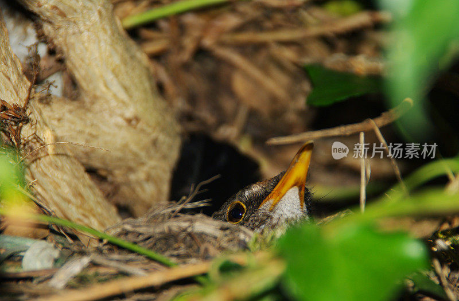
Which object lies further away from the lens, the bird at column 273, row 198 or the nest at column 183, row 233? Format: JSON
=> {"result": "bird"}
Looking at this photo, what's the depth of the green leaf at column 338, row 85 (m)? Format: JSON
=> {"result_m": 0.189}
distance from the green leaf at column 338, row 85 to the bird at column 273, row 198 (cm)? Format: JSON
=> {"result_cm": 5.5}
